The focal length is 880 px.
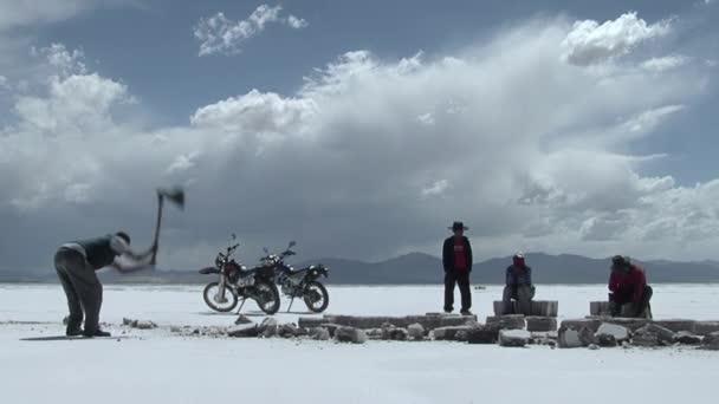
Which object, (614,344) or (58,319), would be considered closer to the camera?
(614,344)

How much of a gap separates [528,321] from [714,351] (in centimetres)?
301

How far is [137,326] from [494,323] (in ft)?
16.8

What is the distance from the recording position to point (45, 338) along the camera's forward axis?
35.3ft

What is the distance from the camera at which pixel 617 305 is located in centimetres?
1298

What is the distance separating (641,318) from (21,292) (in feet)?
98.9

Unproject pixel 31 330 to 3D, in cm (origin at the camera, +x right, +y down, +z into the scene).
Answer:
(-466, 182, 1244)

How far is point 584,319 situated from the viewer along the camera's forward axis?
11500 millimetres

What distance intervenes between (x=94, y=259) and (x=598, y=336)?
625 centimetres

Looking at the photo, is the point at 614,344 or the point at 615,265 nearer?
the point at 614,344

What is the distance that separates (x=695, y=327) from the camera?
11508 mm

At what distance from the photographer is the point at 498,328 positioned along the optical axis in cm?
1050

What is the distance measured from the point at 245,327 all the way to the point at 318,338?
44.2 inches

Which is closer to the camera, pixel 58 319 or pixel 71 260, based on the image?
pixel 71 260

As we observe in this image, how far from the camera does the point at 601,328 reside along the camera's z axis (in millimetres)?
10312

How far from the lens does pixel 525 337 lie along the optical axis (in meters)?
9.91

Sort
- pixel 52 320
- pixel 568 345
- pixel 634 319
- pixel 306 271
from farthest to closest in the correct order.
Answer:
1. pixel 306 271
2. pixel 52 320
3. pixel 634 319
4. pixel 568 345

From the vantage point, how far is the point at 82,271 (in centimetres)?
1087

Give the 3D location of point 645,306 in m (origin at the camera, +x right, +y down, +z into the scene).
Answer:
(4.14, 1.52, 12.70)

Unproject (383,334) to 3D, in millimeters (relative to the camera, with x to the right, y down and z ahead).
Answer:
(304, 1666, 10969)

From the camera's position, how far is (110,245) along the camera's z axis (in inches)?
436

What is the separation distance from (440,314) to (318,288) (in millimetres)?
5937

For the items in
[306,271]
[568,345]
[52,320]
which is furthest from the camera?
[306,271]
